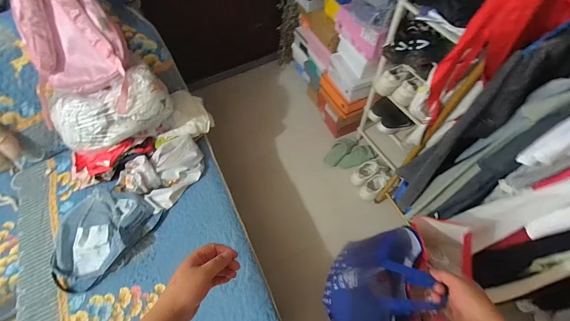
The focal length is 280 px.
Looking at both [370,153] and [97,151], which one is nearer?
[97,151]

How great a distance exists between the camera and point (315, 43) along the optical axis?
160.5cm

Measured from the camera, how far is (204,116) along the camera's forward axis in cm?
131.0

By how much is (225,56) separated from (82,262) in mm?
1357

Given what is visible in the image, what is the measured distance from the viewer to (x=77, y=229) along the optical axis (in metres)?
1.078

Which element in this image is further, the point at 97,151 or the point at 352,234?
the point at 352,234

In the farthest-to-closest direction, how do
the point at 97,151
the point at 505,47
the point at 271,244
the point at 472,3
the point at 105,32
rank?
the point at 271,244
the point at 97,151
the point at 105,32
the point at 472,3
the point at 505,47

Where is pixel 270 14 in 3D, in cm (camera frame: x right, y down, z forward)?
(-9.1, -92.9, 179.3)

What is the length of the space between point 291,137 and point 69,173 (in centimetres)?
113.5

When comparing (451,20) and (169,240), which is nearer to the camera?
(451,20)

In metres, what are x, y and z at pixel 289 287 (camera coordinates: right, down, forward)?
(0.026, 0.672, 1.493)

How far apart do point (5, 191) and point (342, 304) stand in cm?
146.1

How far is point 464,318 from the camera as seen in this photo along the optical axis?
0.419 metres

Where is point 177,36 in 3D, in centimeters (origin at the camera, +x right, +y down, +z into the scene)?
(-60.2, -69.4, 157.7)

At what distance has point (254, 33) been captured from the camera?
1.831 m

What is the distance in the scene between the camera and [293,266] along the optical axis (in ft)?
5.129

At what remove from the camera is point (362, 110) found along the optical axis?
1.501 m

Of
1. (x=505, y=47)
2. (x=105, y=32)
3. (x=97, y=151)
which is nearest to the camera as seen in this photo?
(x=505, y=47)

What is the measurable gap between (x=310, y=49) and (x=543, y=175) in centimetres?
131.6

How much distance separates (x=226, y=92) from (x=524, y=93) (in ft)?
4.438

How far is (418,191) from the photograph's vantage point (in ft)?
3.474

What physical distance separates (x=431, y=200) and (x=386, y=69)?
0.579m

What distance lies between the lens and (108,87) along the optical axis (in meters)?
1.089
